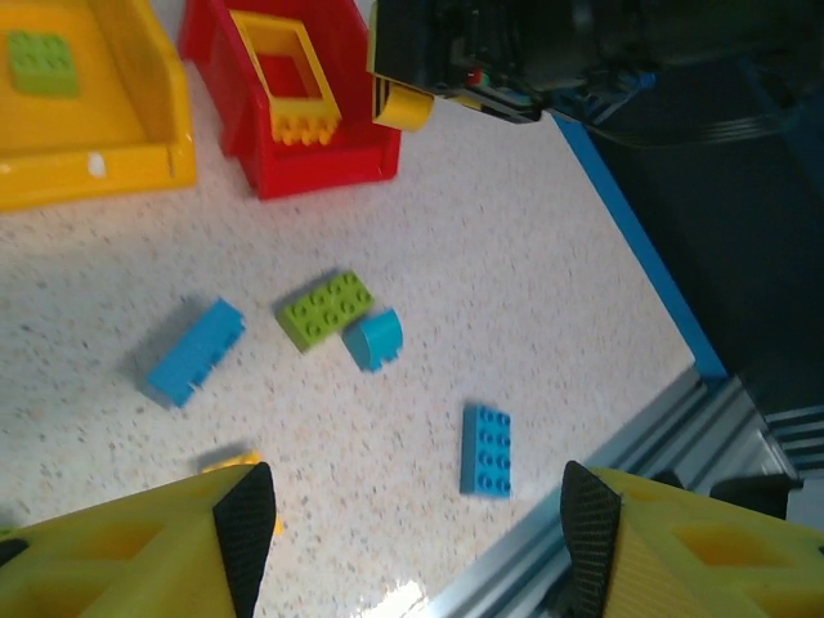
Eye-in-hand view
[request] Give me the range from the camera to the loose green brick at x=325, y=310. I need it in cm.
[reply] about 34 centimeters
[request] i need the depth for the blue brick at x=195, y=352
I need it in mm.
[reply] about 281 millimeters
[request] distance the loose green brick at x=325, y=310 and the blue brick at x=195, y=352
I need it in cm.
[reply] about 9 centimeters
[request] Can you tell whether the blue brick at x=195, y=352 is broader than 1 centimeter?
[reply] yes
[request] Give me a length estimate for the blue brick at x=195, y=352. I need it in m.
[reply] about 0.06 meters
